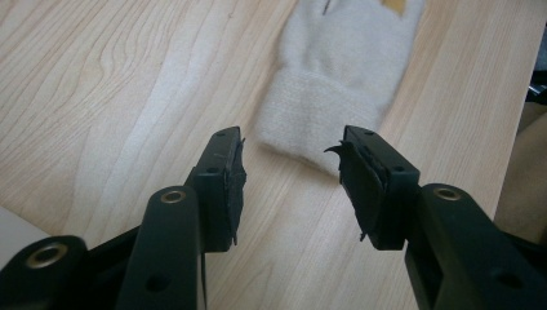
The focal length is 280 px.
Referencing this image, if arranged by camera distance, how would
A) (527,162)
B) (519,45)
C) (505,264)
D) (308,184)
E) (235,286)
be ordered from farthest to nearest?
(519,45) > (527,162) > (308,184) > (235,286) > (505,264)

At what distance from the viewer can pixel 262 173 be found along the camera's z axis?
17.7 centimetres

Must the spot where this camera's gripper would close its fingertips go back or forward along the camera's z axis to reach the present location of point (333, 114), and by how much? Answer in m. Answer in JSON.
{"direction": "forward", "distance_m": 0.060}

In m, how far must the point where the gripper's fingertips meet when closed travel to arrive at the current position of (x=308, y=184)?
0.078

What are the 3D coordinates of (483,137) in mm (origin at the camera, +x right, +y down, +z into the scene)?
(161, -14, 213)

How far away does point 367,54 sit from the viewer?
0.610ft

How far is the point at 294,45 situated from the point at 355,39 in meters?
0.040

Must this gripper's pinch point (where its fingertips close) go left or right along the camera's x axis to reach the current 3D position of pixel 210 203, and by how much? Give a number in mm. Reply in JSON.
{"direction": "left", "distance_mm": 23}

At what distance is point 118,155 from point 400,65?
0.645ft

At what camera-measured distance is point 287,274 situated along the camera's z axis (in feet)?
0.536

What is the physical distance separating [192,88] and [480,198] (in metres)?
0.215

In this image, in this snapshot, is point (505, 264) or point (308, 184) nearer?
point (505, 264)

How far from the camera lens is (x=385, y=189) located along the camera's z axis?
0.257 feet

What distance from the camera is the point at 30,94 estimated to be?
167 millimetres

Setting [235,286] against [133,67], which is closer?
[235,286]

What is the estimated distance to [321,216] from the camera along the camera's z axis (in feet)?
0.578

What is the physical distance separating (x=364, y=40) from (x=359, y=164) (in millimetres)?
128

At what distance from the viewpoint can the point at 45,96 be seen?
0.169m

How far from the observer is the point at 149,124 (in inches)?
6.85

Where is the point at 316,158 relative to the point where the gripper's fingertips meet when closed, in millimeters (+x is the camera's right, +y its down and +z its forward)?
(20, 6, 51)

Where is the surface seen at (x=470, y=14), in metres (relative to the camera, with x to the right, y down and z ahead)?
(0.174, -0.124, 0.246)

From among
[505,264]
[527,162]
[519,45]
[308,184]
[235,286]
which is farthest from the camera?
[519,45]

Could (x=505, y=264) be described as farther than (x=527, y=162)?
No

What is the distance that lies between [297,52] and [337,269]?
14.0 centimetres

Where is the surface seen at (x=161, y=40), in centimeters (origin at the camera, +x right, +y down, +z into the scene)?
(-7.7, -7.8, 19.1)

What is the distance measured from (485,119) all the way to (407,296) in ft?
0.491

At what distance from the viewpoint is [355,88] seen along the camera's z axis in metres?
0.178
